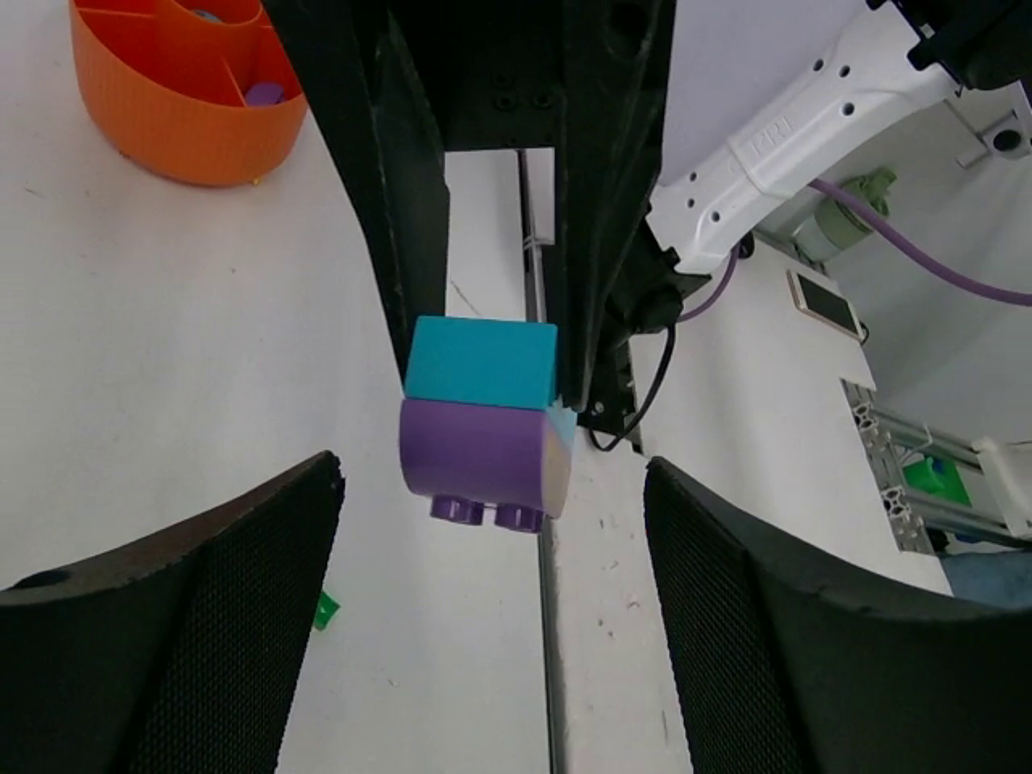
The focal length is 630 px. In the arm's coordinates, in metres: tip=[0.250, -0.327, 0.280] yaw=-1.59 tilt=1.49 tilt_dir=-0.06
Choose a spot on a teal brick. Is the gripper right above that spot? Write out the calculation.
Teal brick: pixel (481, 360)
Going straight down, the gripper lands at: (488, 465)
Gap right in the image ≈ -0.014 m
Gap up in the image ≈ 0.012 m
Image right, in the arm's axes = (cos(yaw), sin(yaw)) = (cos(-1.59), sin(-1.59)) = (-0.019, -1.000)
Image up, in the arm's axes = (-sin(yaw), cos(yaw)) = (1.000, -0.019)
Move = gap right · image right + gap up · image up = -0.014 · (-0.019, -1.000) + 0.012 · (1.000, -0.019) = (0.012, 0.014) m
New position = tip + move = (0.250, -0.327) + (0.012, 0.014) = (0.262, -0.313) m
Length of the move = √(0.012² + 0.014²) = 0.018 m
Lined up (within 0.02 m)? 0.018 < 0.02, so yes
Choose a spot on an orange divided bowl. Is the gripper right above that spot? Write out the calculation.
Orange divided bowl: pixel (186, 79)
Going straight down, the gripper lands at: (488, 465)
Gap right in the image ≈ -0.144 m
Gap up in the image ≈ 0.329 m
Image right, in the arm's axes = (cos(yaw), sin(yaw)) = (cos(-1.59), sin(-1.59)) = (-0.019, -1.000)
Image up, in the arm's axes = (-sin(yaw), cos(yaw)) = (1.000, -0.019)
Move = gap right · image right + gap up · image up = -0.144 · (-0.019, -1.000) + 0.329 · (1.000, -0.019) = (0.332, 0.138) m
New position = tip + move = (0.250, -0.327) + (0.332, 0.138) = (0.582, -0.189) m
Length of the move = √(0.332² + 0.138²) = 0.360 m
Lined up (within 0.02 m)? 0.360 ≥ 0.02, so no
